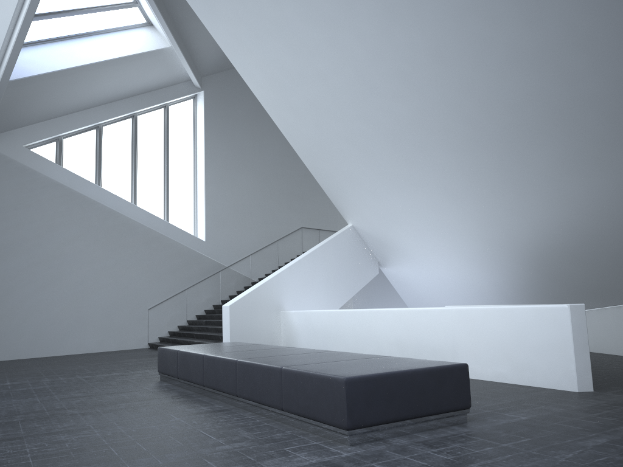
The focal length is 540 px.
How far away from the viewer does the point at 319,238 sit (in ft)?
81.0

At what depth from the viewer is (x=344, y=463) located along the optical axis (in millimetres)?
4062

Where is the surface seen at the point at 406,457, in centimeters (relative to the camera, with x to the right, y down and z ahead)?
(73, 173, 415)

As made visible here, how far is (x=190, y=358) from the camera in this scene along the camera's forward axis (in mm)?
7934

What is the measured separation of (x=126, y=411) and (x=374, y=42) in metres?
6.90

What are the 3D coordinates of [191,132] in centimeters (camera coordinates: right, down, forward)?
(-464, -390, 2092)

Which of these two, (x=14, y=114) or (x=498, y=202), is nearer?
(x=498, y=202)

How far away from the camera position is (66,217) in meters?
16.4

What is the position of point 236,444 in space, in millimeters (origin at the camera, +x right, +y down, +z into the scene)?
(-652, 1850, 4722)

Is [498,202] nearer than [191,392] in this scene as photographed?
No

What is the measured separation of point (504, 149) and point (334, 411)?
6.26 m

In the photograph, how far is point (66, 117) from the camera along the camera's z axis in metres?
16.7

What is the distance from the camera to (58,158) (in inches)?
667

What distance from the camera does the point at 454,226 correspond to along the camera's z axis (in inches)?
500

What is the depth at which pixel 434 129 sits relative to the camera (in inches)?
398

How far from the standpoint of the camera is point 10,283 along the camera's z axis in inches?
592

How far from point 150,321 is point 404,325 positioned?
11.1m

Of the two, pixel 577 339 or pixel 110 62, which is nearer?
pixel 577 339

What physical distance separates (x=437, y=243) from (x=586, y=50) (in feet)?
25.7

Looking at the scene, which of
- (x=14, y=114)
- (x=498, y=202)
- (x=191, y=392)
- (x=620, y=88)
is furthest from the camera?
(x=14, y=114)

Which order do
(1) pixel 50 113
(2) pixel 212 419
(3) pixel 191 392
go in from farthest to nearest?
(1) pixel 50 113 > (3) pixel 191 392 > (2) pixel 212 419

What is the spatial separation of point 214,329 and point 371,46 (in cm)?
964

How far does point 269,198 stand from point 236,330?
11.0 m
